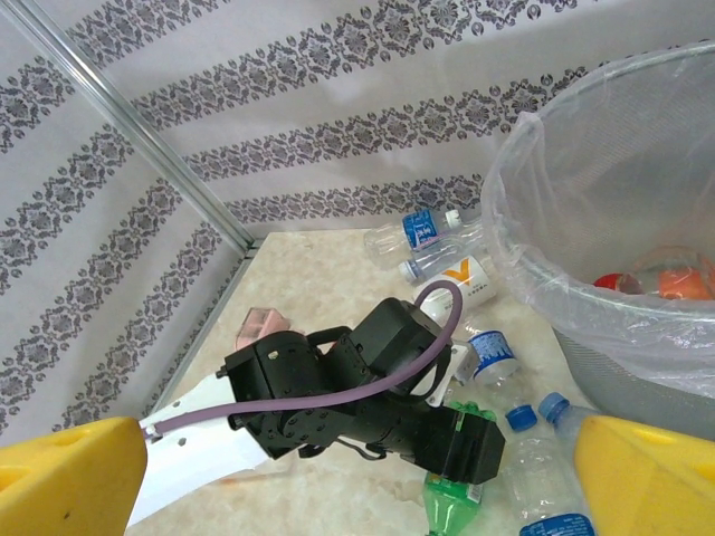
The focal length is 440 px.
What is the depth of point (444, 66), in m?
0.534
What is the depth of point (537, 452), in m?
0.480
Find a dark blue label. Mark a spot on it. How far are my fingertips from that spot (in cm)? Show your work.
Where the fingertips would meet: pixel (360, 438), depth ≈ 9.3 cm
Dark blue label: pixel (420, 229), depth ≈ 70.3 cm
Forward = object depth − fingertip depth = 70.3 − 9.3 = 61.0 cm
Right of the fingertips ≈ 10.0 cm
Down from the fingertips ≈ -10.4 cm
Distance = √(forward² + right² + down²) = √(61.0² + 10.0² + (-10.4)²) = 62.7 cm
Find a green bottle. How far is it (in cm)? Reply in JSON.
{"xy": [453, 503], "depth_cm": 43.8}
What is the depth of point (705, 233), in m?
0.455
